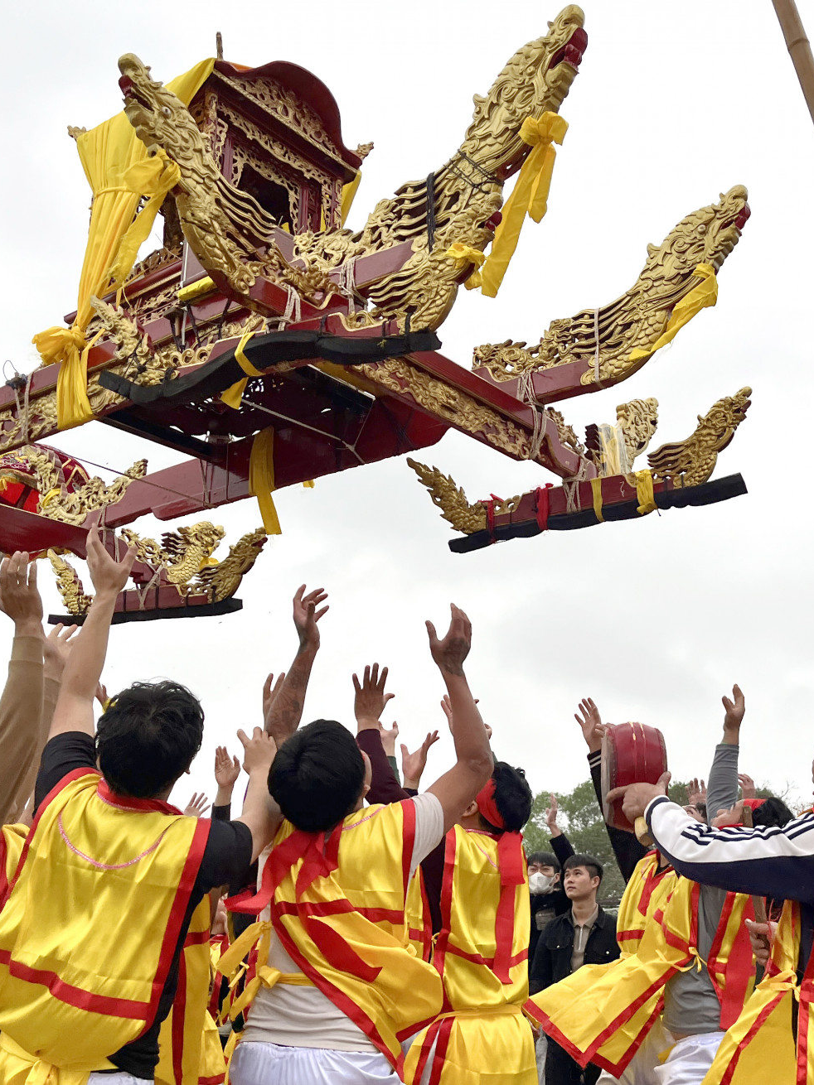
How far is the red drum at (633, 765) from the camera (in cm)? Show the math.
Endpoints: (631, 722), (633, 831)
True size ≈ 34.4 cm
Apparent size = √((633 − 631)² + (831 − 722)²) = 109 px
Focal length ≈ 1290 px
Distance from the camera = focal length × true size / apparent size = 1290 × 34.4 / 109 = 407.1 cm
